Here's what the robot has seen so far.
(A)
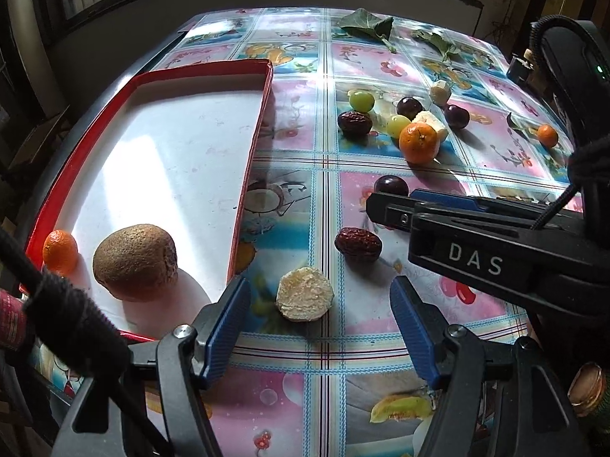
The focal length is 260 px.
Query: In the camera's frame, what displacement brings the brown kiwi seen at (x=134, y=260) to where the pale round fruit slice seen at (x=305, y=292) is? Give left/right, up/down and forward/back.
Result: right 9.1 cm / down 1.7 cm / forward 2.2 cm
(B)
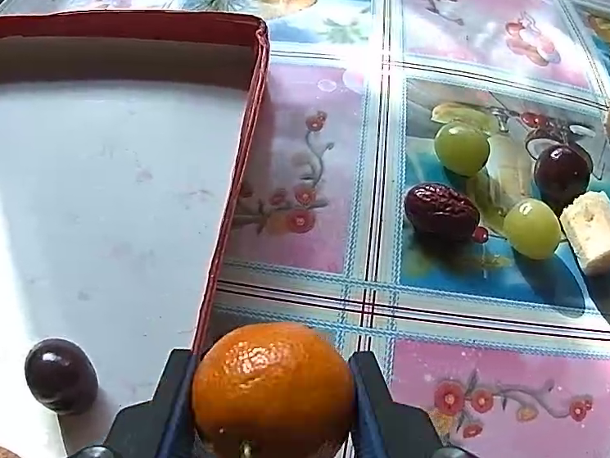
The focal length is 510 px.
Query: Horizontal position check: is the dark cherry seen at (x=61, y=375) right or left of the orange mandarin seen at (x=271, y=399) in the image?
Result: left
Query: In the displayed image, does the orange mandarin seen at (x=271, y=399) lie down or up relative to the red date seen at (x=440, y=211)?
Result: down
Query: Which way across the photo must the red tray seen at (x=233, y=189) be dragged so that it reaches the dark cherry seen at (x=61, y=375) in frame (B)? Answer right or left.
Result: left
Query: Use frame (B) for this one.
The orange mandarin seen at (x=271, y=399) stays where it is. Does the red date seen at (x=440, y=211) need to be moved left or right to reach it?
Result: left
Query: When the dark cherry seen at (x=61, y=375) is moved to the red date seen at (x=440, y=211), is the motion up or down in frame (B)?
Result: up
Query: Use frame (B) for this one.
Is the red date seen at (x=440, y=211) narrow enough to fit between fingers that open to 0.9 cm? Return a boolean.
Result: false
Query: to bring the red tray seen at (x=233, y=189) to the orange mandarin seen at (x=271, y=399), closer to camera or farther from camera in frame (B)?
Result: closer
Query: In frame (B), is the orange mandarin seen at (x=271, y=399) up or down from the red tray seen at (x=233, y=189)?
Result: down
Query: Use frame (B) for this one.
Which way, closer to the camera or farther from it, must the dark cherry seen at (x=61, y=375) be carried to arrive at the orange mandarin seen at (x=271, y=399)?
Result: closer
